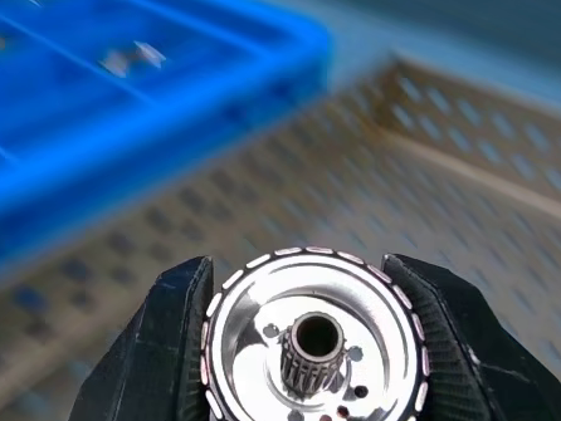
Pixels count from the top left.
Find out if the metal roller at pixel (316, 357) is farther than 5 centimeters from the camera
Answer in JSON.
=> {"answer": true}
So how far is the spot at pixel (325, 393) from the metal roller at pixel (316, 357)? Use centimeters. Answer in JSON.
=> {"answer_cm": 0.9}
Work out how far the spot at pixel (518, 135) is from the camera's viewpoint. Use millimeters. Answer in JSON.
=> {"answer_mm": 240}
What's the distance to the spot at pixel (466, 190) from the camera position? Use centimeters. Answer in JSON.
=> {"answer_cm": 24.5}
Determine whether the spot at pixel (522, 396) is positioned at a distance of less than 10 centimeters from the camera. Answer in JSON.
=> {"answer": true}
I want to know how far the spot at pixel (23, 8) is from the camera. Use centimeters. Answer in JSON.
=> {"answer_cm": 29.8}
